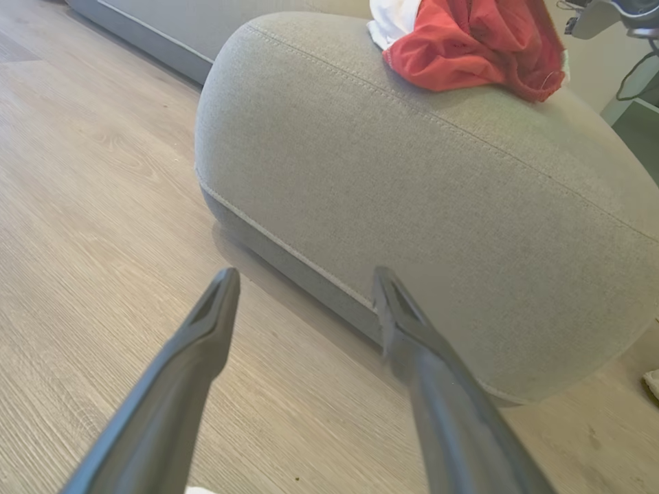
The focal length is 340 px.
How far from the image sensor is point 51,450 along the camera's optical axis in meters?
0.305

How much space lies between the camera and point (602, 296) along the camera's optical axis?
0.315 m

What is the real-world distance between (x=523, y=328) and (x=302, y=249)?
266mm

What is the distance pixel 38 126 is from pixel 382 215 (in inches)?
28.72

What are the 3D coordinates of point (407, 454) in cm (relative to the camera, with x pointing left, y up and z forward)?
(-9.8, -26.4, 43.4)

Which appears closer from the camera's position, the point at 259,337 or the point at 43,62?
the point at 259,337

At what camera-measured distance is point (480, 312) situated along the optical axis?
0.365 meters

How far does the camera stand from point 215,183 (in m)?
0.472

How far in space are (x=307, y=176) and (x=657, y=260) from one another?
1.139 feet

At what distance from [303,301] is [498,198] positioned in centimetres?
33.9

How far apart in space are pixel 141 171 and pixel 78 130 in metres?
0.185

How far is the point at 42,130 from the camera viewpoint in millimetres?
628

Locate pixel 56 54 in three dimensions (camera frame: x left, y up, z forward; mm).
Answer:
(777, 548, 874)

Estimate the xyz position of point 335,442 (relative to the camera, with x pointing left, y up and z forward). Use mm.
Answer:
(-6, -238, 414)

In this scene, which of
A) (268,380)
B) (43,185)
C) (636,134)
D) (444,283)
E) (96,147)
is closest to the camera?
(444,283)

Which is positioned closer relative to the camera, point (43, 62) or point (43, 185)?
point (43, 185)

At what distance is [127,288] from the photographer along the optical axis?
0.457 metres

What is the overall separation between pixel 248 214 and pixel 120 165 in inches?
14.48

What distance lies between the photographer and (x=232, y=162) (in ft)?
1.441

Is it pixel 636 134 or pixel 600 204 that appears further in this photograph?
pixel 636 134

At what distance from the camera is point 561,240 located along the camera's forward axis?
0.311 meters

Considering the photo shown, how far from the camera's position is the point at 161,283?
0.483 m

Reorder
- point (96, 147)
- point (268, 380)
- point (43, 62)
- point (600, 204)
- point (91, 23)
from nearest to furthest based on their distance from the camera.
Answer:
1. point (600, 204)
2. point (268, 380)
3. point (96, 147)
4. point (43, 62)
5. point (91, 23)
